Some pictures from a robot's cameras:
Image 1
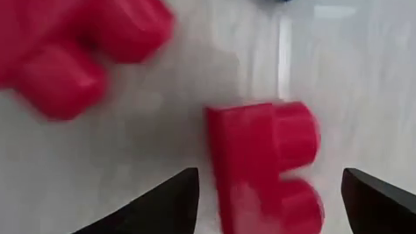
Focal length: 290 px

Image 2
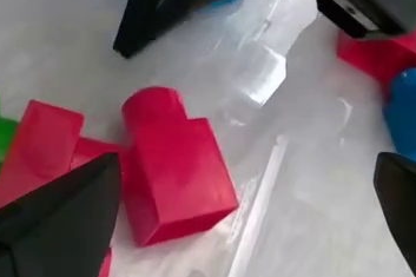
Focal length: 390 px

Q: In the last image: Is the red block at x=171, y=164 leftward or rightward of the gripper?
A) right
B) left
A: B)
